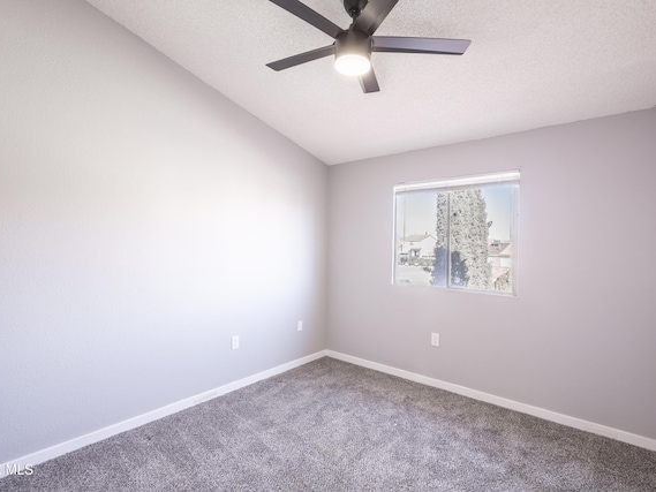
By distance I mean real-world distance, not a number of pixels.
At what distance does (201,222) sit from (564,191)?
2.78 meters

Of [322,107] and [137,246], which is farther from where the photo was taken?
[322,107]

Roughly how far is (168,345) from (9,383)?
2.90ft

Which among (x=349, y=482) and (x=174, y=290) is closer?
(x=349, y=482)

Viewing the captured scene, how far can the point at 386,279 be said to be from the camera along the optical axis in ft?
11.2

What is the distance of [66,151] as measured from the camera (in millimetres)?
2013

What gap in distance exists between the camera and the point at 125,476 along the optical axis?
1.80 metres

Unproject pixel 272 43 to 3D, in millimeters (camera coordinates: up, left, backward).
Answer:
(1316, 360, -2153)

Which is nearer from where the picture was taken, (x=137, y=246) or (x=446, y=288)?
(x=137, y=246)

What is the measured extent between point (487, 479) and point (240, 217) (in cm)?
254

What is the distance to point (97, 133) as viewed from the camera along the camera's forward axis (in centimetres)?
214

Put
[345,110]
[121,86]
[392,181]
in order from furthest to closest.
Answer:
1. [392,181]
2. [345,110]
3. [121,86]

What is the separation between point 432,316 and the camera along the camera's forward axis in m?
3.11

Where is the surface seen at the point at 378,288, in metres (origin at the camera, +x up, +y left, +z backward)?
(-0.44, -0.52, -3.48)

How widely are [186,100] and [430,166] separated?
2.18 m

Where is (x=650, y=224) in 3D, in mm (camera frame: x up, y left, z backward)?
(142, -2083, -2194)

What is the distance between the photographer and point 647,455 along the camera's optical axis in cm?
212

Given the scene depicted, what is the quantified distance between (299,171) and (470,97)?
1.80 meters

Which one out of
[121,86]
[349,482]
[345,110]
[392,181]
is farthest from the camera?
[392,181]

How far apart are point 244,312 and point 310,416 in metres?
1.06

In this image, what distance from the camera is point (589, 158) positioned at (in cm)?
240

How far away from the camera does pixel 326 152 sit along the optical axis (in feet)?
11.8

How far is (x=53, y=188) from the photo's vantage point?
197 cm
